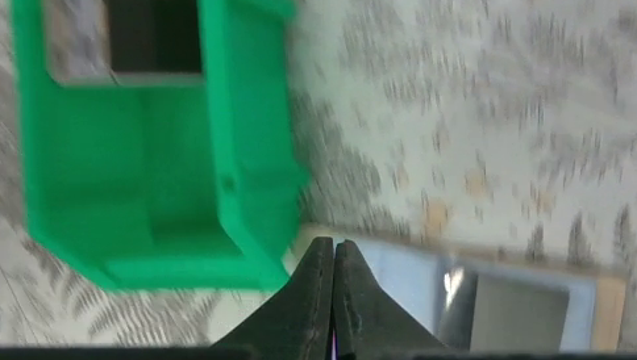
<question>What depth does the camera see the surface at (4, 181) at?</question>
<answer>Its depth is about 0.394 m.</answer>
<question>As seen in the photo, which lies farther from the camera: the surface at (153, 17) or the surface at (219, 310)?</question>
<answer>The more distant is the surface at (219, 310).</answer>
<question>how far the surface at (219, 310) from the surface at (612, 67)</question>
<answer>approx 0.242 m</answer>
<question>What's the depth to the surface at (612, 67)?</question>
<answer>The camera is 0.249 m from the surface at (612, 67).</answer>
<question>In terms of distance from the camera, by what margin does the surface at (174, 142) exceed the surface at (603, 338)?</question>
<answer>by 0.089 m</answer>
